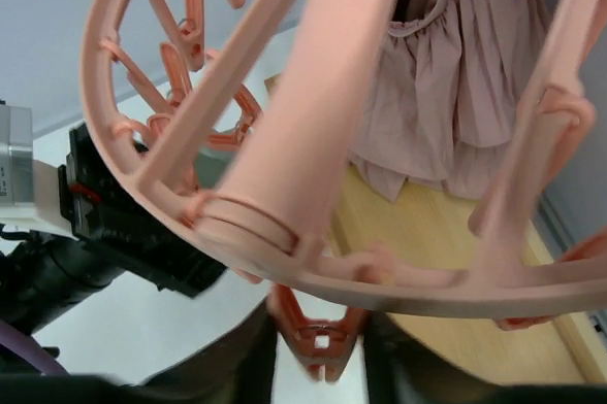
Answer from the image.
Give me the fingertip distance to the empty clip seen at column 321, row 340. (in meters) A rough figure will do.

0.02 m

